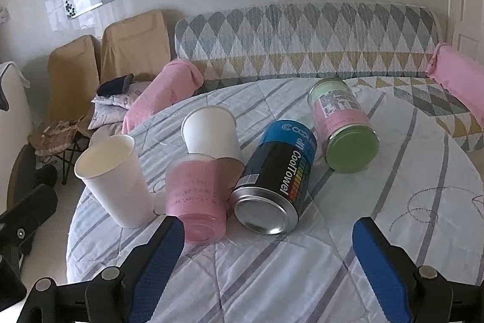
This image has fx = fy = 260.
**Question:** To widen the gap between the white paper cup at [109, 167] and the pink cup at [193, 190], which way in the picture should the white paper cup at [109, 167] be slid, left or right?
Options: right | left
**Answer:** left

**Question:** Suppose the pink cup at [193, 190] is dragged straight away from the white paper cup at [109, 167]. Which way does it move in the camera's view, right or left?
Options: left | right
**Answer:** right

